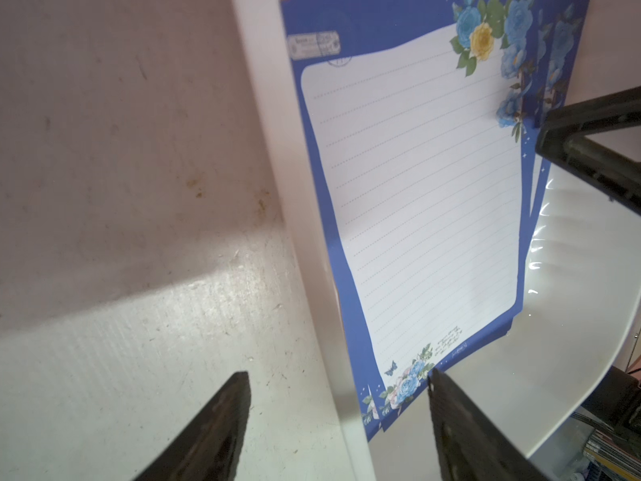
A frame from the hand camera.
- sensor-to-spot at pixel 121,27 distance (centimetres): 9.3
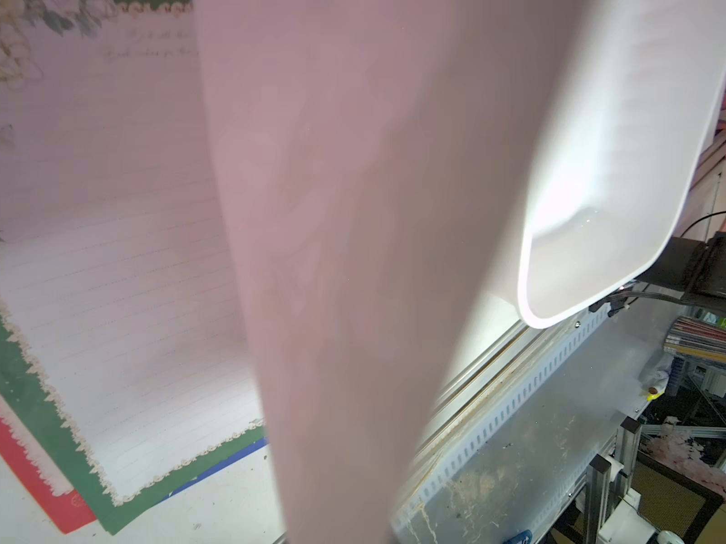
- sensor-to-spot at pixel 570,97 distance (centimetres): 28.7
